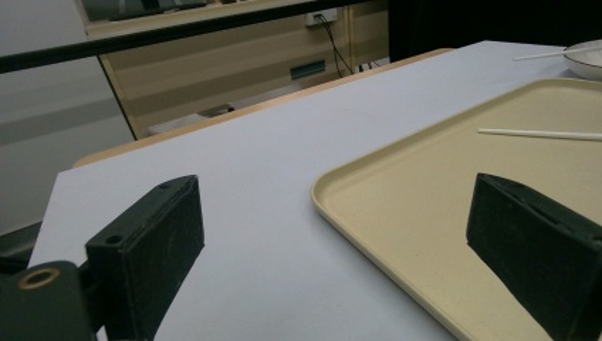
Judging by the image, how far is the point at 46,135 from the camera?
3.748 ft

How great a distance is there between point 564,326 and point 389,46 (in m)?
1.62

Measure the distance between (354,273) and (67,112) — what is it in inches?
53.20

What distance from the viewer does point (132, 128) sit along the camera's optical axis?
1.31 m

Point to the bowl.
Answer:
(585,58)

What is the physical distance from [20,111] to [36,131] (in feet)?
0.26

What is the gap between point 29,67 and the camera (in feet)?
2.69

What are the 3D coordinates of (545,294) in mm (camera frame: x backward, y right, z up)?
(-69, 56, -28)

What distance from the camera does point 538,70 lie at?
1.497 ft

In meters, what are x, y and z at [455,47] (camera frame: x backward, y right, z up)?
(-1.188, 0.596, 0.477)

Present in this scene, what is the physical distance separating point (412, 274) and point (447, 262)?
0.079 feet

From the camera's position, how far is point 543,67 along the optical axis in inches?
18.34

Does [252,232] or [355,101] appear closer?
[252,232]

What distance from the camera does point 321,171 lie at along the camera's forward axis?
0.979 ft

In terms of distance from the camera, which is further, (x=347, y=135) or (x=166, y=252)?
(x=347, y=135)

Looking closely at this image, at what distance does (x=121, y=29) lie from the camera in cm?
112.5

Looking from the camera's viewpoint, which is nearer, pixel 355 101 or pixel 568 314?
pixel 568 314

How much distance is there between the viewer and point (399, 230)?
0.21 metres
